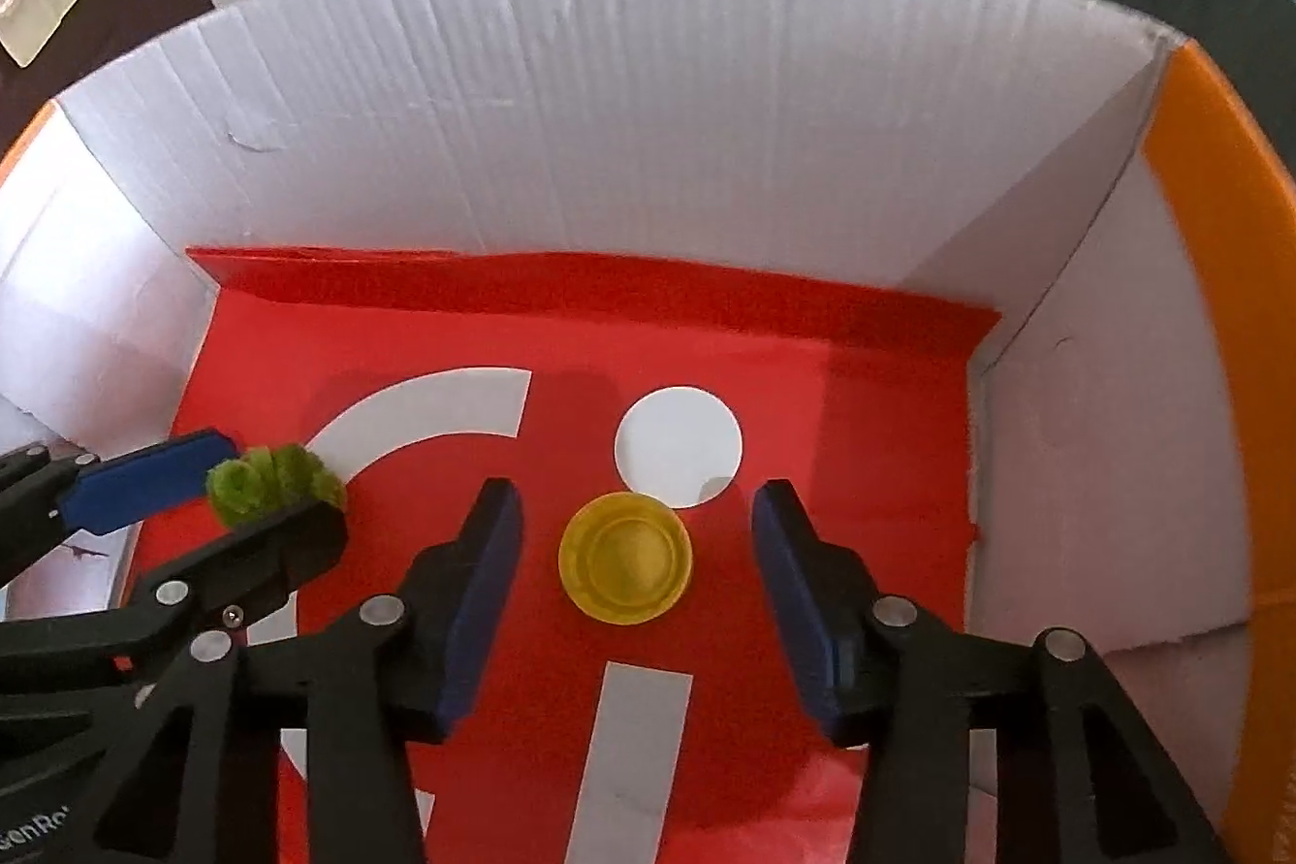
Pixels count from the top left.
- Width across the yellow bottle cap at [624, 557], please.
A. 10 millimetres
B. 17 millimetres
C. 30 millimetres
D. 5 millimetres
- C
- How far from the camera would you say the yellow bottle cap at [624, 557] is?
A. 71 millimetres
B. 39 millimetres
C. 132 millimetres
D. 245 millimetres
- C
